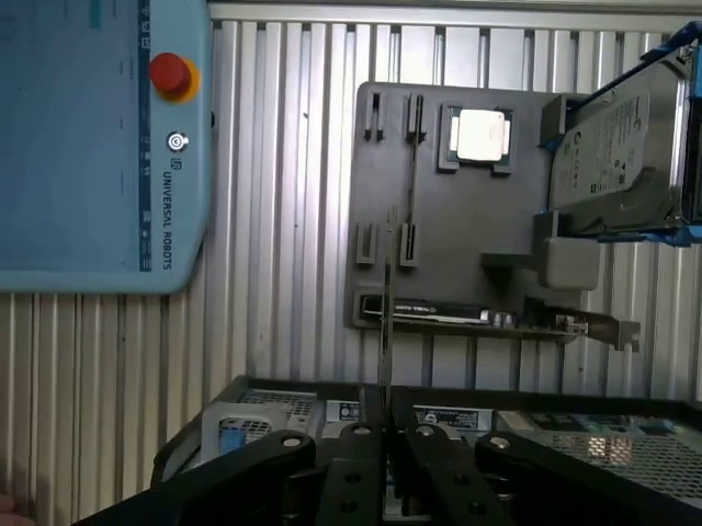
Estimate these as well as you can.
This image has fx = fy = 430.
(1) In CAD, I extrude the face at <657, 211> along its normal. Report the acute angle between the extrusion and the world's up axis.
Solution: ~83°
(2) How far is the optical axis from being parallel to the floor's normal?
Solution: ~1°
